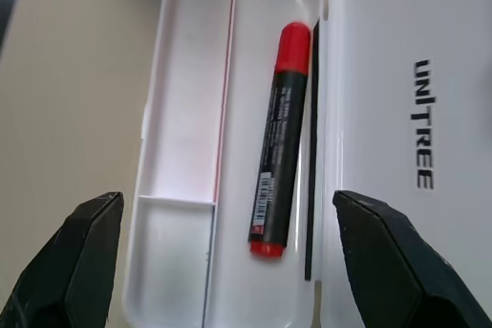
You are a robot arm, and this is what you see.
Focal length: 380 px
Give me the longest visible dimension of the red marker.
5.0in
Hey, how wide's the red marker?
0.7in
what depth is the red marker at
7.4in
